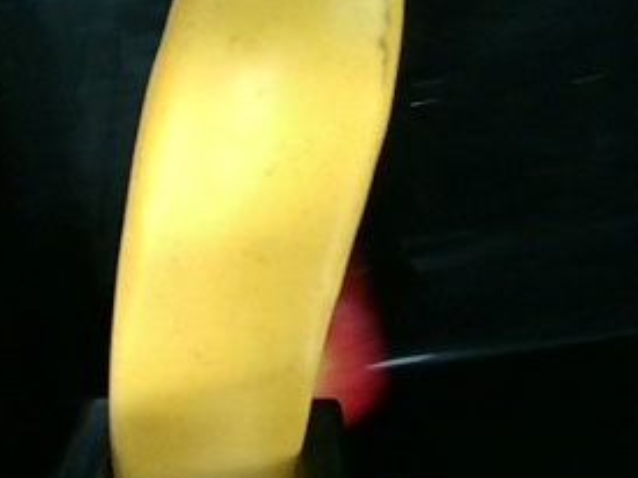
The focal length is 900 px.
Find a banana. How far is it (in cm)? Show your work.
Pixel: (279, 49)
Endpoints: (123, 223), (344, 265)
Span in the image = sqrt((344 - 123)**2 + (265 - 223)**2) = 225 px
Physical span ~ 3.3 cm
Distance from the camera = focal length * physical span / span in the image = 900 * 3.3 / 225 = 13.2 cm
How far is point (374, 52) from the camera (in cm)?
12.3
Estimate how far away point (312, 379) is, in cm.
13.5
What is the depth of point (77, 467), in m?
0.135
